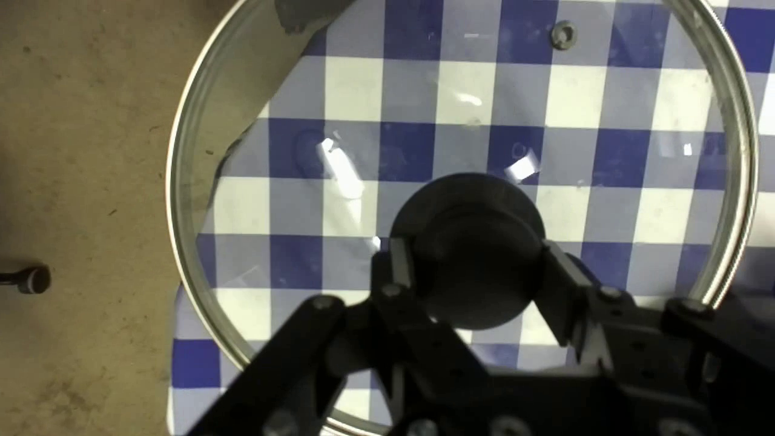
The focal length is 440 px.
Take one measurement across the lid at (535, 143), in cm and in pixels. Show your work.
True size: about 24.6 cm
Endpoints: (170, 192), (745, 116)
Size in the image = sqrt((745 - 170)^2 + (192 - 116)^2) = 580 px
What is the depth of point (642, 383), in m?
0.09
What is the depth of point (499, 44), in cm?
31.9
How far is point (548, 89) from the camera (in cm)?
32.6
